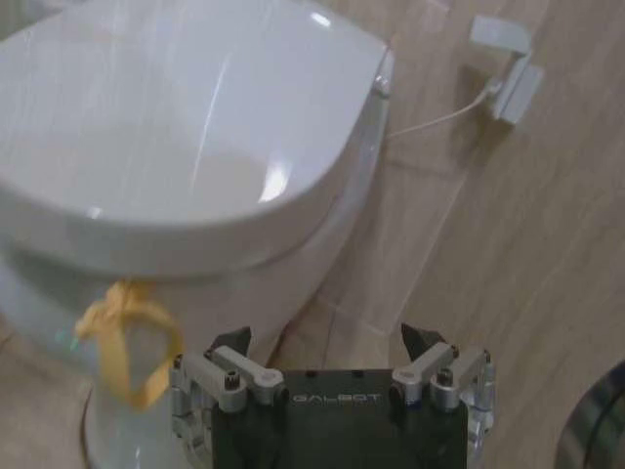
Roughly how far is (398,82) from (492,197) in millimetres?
312

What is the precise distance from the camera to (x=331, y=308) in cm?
91.7

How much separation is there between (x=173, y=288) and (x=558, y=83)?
2.093 ft

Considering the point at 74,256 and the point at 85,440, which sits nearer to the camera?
the point at 74,256

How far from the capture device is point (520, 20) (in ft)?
2.25

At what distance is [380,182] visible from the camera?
0.81m

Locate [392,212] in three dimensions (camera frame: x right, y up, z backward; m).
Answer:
(0.196, 0.050, -0.820)

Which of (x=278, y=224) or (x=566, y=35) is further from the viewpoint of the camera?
(x=566, y=35)

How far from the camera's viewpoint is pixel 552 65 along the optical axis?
0.57 metres

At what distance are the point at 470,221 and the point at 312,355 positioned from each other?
0.45 metres

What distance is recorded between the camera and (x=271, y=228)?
28.2 cm

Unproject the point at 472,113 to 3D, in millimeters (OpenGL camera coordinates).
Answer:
(364, 218, -735)

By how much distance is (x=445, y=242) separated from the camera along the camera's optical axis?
74.7 cm

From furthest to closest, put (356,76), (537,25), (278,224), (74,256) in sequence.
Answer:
(537,25) > (356,76) > (278,224) > (74,256)

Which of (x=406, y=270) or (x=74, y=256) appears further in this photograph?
(x=406, y=270)

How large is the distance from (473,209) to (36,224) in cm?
70.3

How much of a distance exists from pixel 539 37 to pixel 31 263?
85.8cm

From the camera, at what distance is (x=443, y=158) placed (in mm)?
768

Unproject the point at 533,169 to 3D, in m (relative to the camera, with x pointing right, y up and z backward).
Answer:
(0.362, 0.085, -0.522)

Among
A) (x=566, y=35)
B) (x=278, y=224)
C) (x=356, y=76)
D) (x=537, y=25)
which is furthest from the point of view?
(x=537, y=25)

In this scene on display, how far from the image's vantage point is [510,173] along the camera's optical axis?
0.59 meters

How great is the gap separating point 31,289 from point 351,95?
0.37 metres

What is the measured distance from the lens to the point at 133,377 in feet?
0.75
